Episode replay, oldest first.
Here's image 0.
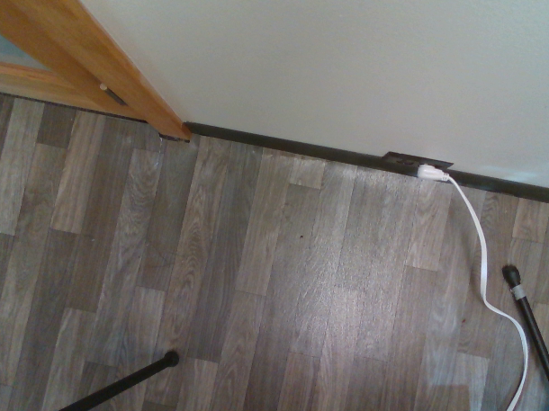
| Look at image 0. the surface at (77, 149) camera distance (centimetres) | 115.8 |
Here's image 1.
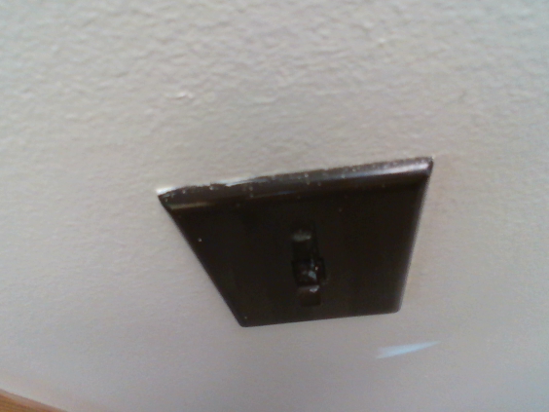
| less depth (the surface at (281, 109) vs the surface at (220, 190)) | surface at (281, 109) |
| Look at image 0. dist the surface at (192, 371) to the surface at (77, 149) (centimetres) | 52.3 |
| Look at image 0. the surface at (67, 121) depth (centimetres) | 116.1 |
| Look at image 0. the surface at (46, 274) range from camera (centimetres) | 114.9 |
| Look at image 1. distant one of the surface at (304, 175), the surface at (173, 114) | surface at (304, 175) |
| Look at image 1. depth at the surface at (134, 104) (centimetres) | 11.4 |
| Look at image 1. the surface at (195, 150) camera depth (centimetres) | 12.8 |
